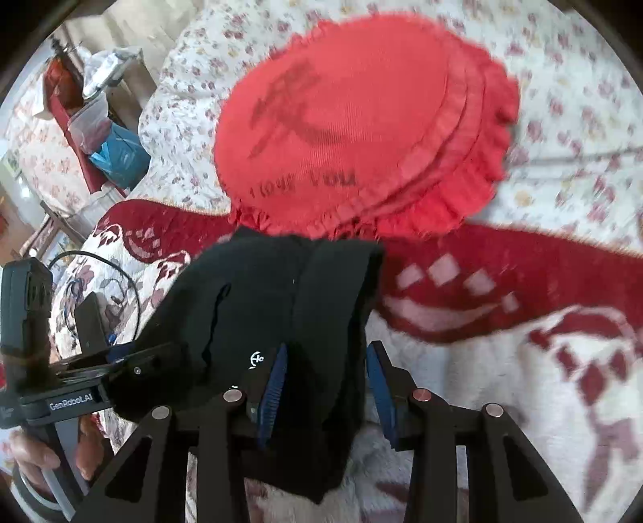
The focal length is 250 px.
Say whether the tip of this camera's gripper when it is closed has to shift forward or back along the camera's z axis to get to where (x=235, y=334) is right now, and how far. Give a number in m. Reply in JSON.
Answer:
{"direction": "forward", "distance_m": 0.022}

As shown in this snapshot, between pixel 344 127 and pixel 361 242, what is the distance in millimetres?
126

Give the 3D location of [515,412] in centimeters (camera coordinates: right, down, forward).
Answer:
(10.5, 7.0, 9.2)

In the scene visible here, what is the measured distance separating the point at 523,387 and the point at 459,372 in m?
0.044

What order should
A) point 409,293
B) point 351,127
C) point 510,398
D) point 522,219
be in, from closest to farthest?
point 510,398 → point 409,293 → point 351,127 → point 522,219

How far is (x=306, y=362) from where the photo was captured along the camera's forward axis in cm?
12.9

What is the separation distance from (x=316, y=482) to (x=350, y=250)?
0.138 m

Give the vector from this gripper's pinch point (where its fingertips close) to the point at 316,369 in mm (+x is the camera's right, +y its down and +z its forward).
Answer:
(-4, 8, -4)

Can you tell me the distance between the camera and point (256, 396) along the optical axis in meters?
0.076

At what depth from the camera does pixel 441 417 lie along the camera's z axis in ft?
0.205

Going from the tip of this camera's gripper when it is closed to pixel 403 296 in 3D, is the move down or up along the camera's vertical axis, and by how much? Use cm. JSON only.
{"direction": "up", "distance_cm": 2.9}

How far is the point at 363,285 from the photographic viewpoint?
13.8 cm

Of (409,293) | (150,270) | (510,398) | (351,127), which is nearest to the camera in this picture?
(510,398)

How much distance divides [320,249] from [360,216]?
0.089m

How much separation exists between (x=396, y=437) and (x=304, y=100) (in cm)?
27.9

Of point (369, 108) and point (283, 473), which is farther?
point (369, 108)

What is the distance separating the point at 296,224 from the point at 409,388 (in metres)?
0.213

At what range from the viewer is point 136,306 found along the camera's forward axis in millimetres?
328

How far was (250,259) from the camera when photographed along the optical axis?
17.3cm

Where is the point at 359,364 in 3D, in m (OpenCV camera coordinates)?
(0.019, 0.042, 0.126)

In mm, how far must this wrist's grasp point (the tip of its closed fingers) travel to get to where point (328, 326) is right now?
15

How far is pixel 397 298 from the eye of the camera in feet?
0.580

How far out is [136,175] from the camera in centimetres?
76.3

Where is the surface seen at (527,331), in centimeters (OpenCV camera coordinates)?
(13.3, 3.0, 11.9)

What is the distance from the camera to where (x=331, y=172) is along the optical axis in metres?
0.217

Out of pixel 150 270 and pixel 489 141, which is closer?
pixel 489 141

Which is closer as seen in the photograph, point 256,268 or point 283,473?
point 283,473
